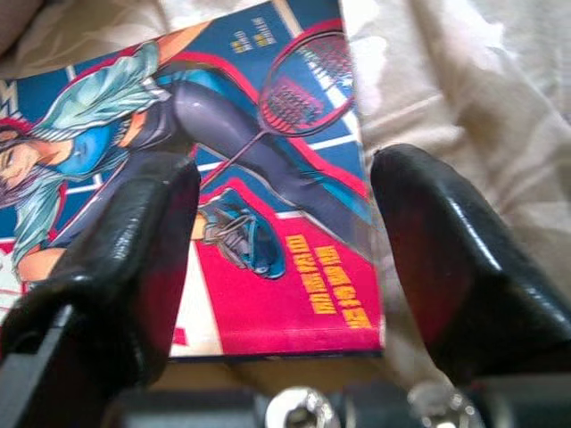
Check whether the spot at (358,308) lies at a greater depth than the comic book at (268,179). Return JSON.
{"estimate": false}

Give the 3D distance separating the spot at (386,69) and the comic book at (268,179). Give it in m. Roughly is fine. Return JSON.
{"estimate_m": 0.07}

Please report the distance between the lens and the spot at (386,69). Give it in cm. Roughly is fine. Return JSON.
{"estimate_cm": 14}

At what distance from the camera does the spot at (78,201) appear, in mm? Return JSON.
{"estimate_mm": 155}

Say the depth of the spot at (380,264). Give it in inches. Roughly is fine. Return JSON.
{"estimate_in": 5}

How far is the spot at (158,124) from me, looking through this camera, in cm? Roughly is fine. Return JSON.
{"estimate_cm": 16}

